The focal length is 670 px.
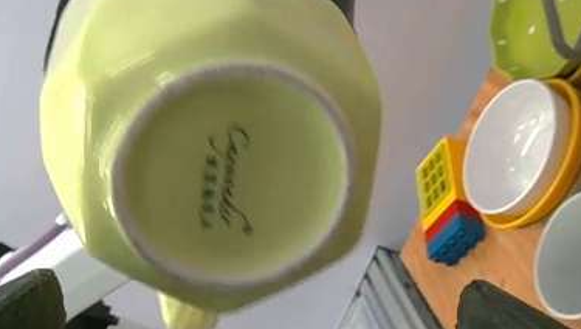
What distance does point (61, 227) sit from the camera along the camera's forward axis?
45.0cm

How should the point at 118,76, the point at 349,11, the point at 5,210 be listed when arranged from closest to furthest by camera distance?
the point at 118,76, the point at 349,11, the point at 5,210

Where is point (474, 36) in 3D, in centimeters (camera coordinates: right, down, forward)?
(22.4, -15.5, 82.2)

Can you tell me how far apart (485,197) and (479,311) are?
43.1 cm

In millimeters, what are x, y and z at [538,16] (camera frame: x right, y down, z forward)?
(221, -131, 601)

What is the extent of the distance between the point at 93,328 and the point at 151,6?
0.48m

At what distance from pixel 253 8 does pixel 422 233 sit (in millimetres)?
719

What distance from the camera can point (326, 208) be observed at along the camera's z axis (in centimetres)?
13.2

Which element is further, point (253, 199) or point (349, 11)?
point (349, 11)

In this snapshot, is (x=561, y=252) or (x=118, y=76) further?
(x=561, y=252)

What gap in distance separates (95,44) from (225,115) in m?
0.03

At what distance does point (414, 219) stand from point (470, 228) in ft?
0.71

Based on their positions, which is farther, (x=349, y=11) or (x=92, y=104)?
(x=349, y=11)

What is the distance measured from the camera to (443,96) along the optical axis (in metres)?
0.84

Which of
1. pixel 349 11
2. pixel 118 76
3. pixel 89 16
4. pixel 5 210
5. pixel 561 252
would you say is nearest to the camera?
pixel 118 76

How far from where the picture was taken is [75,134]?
121mm

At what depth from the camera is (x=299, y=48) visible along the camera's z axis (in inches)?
4.82

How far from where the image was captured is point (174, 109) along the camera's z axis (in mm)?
119

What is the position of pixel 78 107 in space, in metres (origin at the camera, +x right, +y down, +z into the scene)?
(-0.038, -0.010, 0.120)

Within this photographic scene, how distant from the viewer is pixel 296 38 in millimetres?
123

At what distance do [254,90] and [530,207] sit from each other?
1.390 ft

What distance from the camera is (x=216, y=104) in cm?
12.1

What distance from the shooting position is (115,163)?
0.12 m
